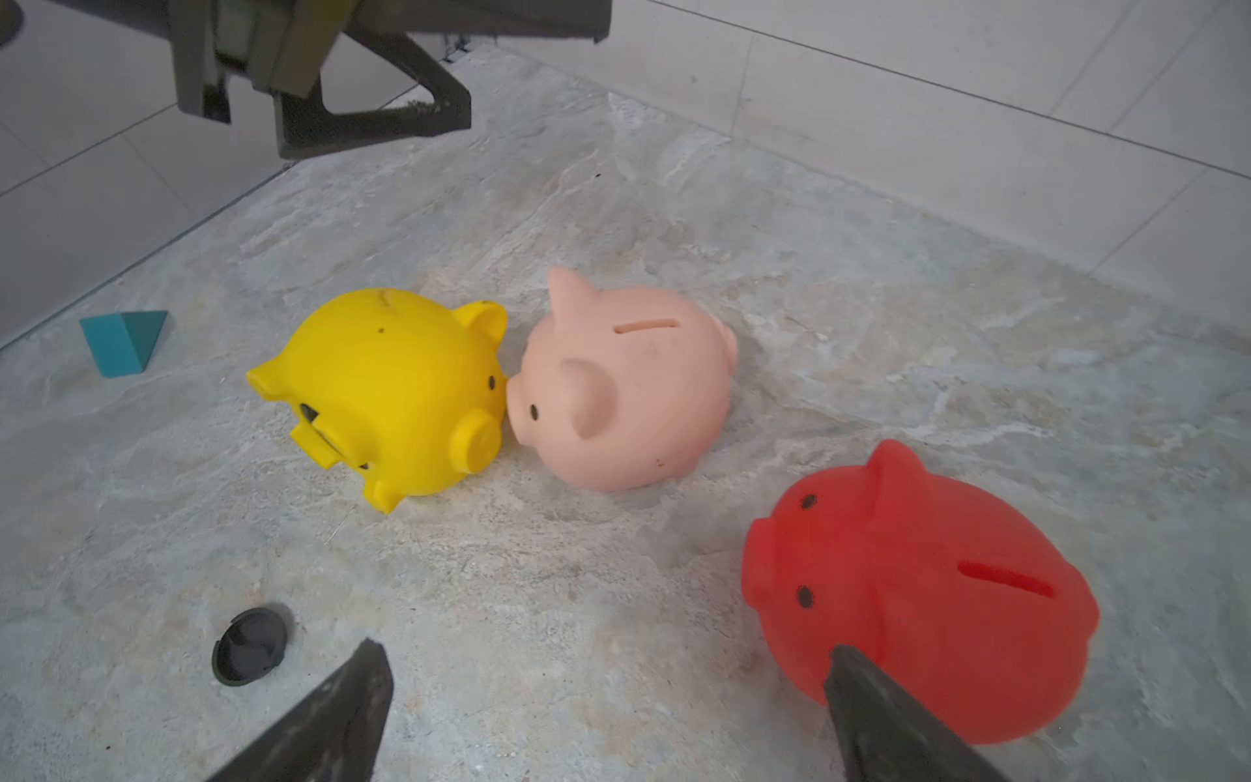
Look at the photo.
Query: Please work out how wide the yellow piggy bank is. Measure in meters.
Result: approx. 0.137m
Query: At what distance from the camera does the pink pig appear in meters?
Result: approx. 0.206m
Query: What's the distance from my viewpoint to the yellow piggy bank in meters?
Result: approx. 0.212m
